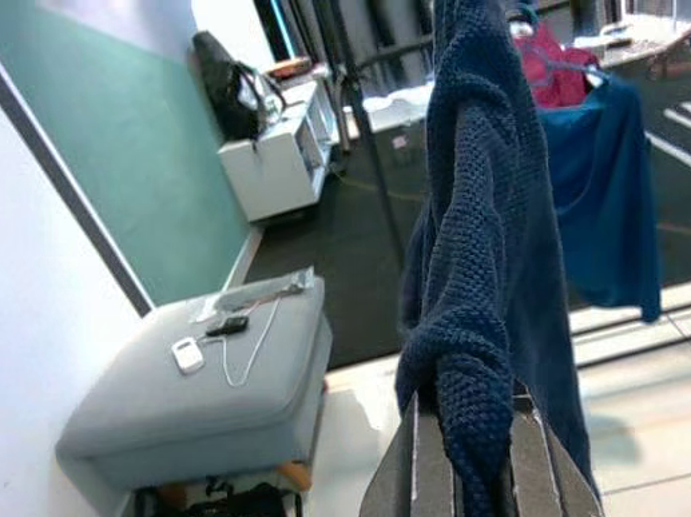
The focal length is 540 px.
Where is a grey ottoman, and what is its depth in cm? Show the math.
Pixel: (194, 393)
Endpoints: (84, 399), (326, 364)
Size in pixels = √((326 − 84)² + (399 − 364)²) = 245 px
Actual size ≈ 52.7 cm
Depth = focal length × actual size ÷ size in pixels = 540 × 52.7 ÷ 245 = 116.2 cm
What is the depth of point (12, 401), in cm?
101.6
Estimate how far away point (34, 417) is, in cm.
105.0
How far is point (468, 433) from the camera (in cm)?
7.4
